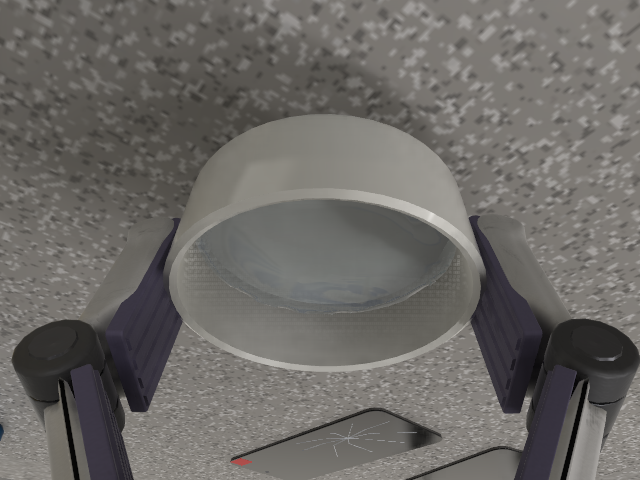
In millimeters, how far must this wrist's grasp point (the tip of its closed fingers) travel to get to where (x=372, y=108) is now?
53

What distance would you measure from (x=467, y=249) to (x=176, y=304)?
0.07 meters

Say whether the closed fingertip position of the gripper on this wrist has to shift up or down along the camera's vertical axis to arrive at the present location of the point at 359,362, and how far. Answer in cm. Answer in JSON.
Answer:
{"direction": "down", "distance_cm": 2.7}

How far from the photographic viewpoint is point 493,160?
0.559ft

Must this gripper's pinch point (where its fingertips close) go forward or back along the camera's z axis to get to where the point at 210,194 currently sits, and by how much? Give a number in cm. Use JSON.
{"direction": "back", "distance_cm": 2.8}

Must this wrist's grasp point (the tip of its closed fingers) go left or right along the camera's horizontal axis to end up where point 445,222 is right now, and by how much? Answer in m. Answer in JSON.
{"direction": "right", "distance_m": 0.023}

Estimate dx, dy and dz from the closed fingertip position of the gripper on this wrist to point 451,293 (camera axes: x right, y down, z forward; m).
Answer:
(0.033, 0.006, 0.001)

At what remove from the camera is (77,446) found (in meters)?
0.08

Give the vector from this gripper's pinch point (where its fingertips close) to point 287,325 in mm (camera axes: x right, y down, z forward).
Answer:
(-11, 18, 22)

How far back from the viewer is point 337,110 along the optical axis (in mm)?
157

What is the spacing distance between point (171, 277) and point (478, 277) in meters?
0.07

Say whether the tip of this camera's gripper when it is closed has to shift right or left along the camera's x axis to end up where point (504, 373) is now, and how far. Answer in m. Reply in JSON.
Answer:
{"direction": "right", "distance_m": 0.037}

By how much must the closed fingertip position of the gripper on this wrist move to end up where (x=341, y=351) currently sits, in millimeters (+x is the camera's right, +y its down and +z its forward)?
(5, 25, 19)

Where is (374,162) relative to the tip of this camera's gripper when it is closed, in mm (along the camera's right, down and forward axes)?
(10, -24, -32)

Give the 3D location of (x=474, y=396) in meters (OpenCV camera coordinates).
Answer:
(0.092, 0.093, 0.311)

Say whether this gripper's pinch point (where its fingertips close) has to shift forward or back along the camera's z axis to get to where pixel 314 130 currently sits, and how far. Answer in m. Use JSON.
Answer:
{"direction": "back", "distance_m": 0.026}

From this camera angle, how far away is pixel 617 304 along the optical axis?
233 mm

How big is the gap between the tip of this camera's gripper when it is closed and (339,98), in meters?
0.05

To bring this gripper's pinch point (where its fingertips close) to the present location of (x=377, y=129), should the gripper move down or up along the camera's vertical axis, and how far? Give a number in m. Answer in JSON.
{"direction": "up", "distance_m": 0.032}

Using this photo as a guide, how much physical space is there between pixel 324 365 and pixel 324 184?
7.3 centimetres
